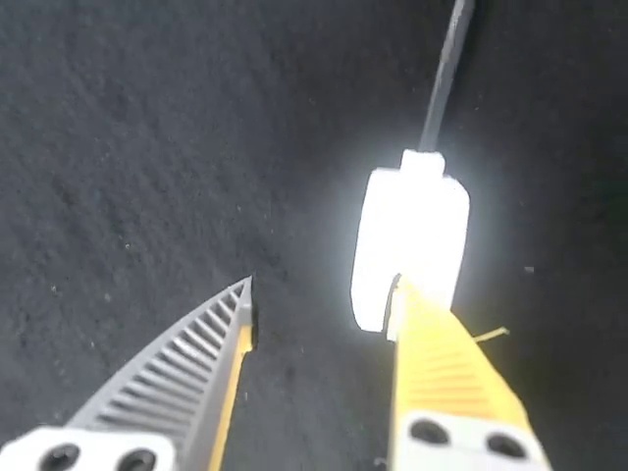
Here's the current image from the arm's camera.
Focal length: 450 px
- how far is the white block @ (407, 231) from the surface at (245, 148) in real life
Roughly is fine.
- Around 2 inches
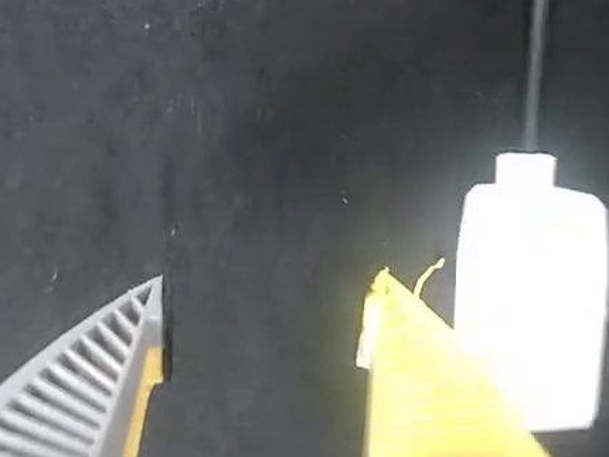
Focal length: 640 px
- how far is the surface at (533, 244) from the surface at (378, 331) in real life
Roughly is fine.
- Around 2 inches
